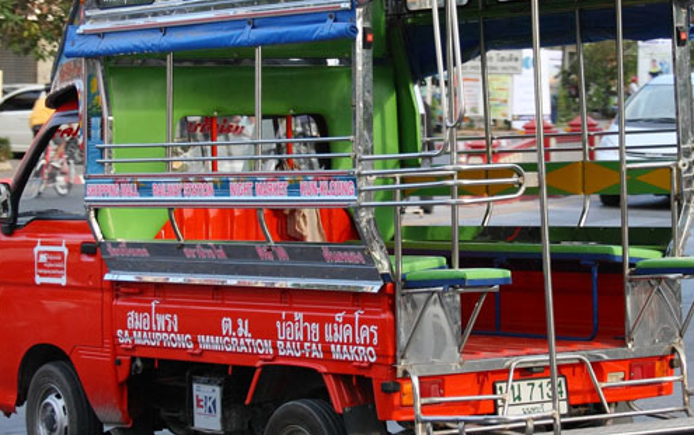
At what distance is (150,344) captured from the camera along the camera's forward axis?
7.16 m

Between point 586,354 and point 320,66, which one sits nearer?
point 586,354

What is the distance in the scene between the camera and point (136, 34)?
7.16m

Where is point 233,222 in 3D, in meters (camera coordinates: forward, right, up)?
(7.86, -0.59, -0.03)

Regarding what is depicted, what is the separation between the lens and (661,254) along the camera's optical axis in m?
7.24

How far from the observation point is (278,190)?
644cm

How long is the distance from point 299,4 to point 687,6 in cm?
209

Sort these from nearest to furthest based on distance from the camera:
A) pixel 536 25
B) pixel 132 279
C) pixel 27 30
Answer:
pixel 536 25 < pixel 132 279 < pixel 27 30

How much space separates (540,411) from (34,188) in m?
3.38

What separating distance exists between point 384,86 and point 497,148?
739 mm

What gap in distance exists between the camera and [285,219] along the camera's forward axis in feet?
25.0

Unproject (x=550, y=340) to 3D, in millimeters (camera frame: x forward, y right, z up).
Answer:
(5979, 805, -485)

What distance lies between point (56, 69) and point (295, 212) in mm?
1505

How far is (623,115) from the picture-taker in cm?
709

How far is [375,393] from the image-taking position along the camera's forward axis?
6.05 m

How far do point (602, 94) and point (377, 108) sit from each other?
11.9m

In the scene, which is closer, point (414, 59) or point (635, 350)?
point (635, 350)

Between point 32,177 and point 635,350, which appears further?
point 32,177

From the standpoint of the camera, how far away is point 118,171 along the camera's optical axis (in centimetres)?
756

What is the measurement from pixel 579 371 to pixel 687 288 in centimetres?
885

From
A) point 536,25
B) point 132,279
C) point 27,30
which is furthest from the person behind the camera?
point 27,30

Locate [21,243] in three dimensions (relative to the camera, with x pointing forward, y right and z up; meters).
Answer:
(7.98, -1.72, -0.14)

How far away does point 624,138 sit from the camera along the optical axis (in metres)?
7.25
